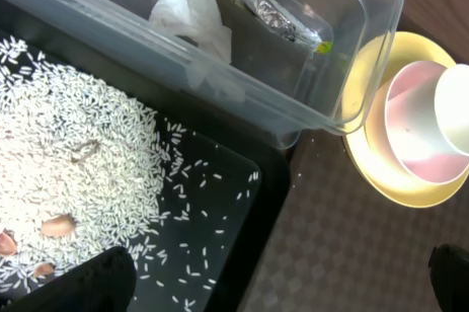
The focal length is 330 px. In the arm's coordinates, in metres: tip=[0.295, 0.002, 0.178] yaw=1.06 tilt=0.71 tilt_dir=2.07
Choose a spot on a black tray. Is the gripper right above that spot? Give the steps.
Black tray: pixel (238, 156)
Where the gripper would land: (183, 216)
Error right in the image ≈ 0.044 m
Error up in the image ≈ 0.050 m
Image right, in the arm's axes = (cos(yaw), sin(yaw)) = (cos(1.06), sin(1.06)) = (0.489, 0.872)
Image up, in the arm's axes = (-sin(yaw), cos(yaw)) = (-0.872, 0.489)
Move = error right * image right + error up * image up = 0.044 * (0.489, 0.872) + 0.050 * (-0.872, 0.489) = (-0.022, 0.063) m
Goal = tip + move = (0.295, 0.002) + (-0.022, 0.063) = (0.273, 0.065) m
Length of the move = sqrt((-0.022)^2 + 0.063^2) = 0.067 m
Lined up (within 0.02 m)? 0.067 >= 0.02, so no
